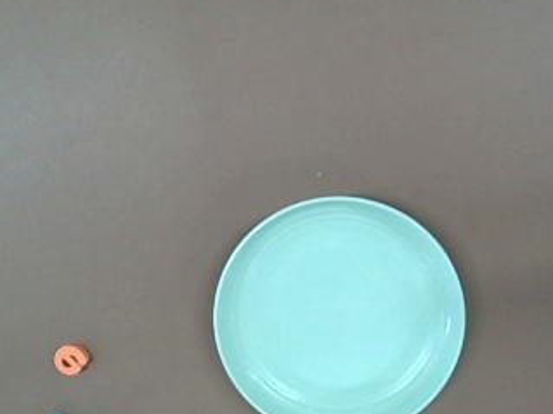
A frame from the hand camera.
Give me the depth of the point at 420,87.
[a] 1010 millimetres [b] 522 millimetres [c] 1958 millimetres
b
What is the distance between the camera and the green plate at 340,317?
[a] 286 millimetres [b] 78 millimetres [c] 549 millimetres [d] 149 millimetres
c
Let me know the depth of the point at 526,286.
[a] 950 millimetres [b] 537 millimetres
b
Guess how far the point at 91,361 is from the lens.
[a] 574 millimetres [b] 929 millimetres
a
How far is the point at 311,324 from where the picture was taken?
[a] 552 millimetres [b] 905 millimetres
a
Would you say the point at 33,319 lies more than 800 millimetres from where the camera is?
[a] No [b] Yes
a
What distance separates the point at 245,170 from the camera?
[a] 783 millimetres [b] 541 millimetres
b
